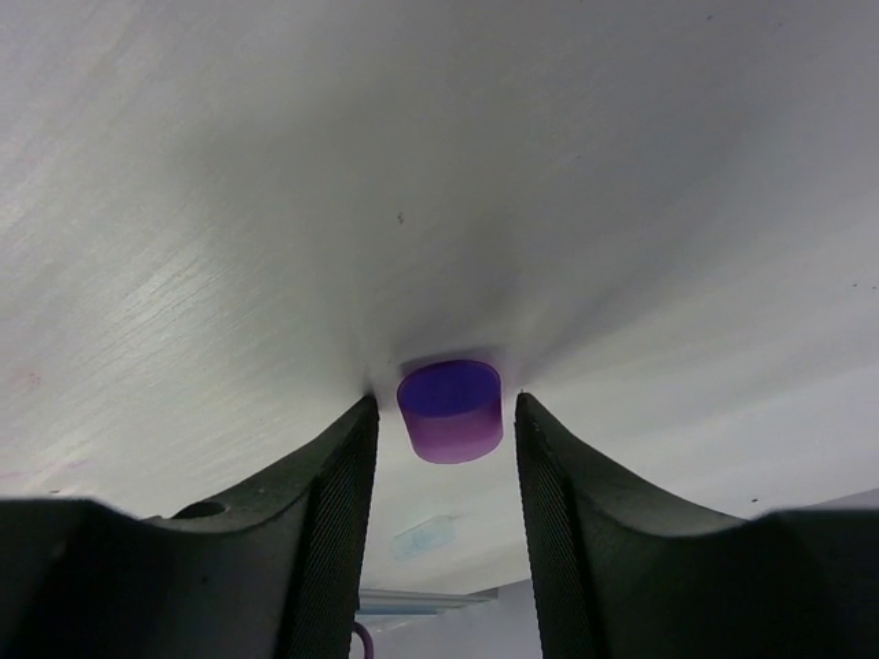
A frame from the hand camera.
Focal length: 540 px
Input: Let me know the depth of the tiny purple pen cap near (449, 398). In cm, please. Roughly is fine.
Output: 13 cm.
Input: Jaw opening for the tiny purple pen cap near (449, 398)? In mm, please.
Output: 25 mm.
